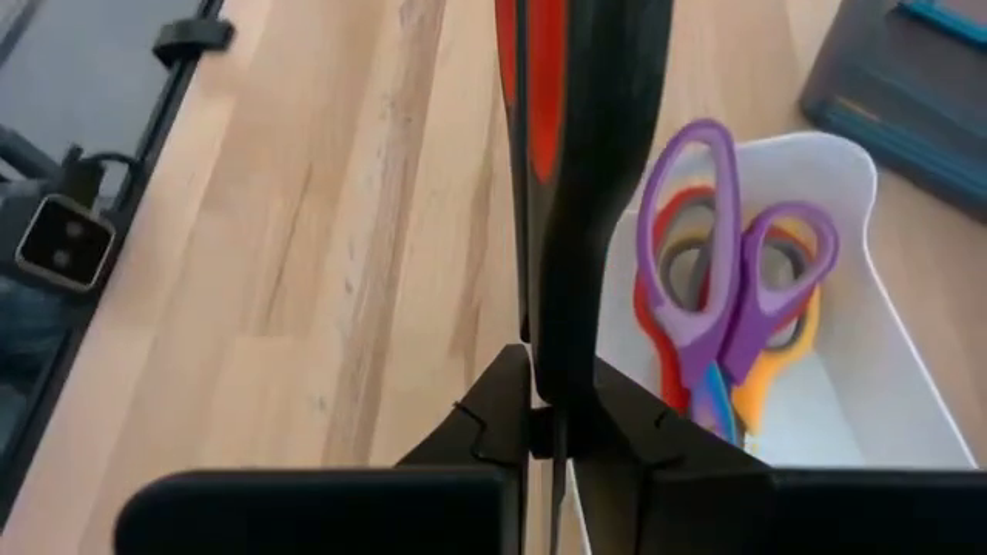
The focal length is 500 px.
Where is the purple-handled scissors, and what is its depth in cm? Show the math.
Location: (720, 333)
Edges: (637, 234), (788, 317)
Apparent span = sqrt((788 - 637)^2 + (317 - 234)^2) = 172 px
Physical span ≈ 6.7 cm
Distance = focal length * physical span / apparent span = 500 * 6.7 / 172 = 19.5 cm
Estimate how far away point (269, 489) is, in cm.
3.4
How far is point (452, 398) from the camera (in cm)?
25.2
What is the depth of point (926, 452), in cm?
18.2
